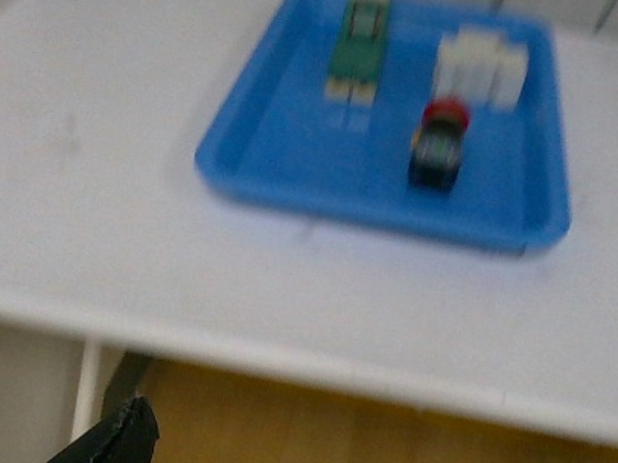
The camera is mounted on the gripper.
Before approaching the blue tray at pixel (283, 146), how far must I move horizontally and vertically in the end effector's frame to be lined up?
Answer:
2.0 inches left and 3.3 inches down
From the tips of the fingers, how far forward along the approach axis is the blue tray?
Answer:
About 15.6 inches
